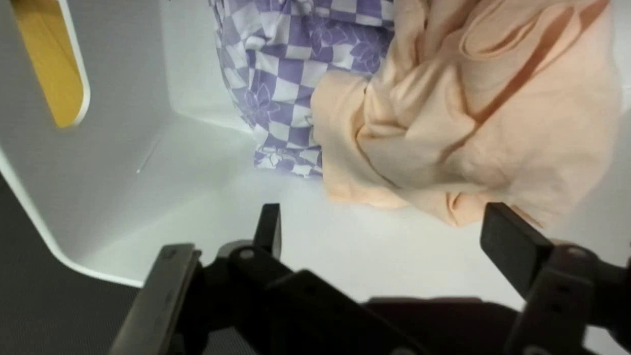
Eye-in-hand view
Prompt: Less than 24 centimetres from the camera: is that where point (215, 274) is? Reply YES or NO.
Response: YES.

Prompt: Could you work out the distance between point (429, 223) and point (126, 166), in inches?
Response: Close to 10.0 inches.

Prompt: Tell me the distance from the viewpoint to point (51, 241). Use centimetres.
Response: It's 22.3 centimetres away.

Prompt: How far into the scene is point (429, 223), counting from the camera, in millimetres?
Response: Around 327 millimetres.

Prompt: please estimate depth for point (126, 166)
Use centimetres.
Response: Approximately 29.1 centimetres.

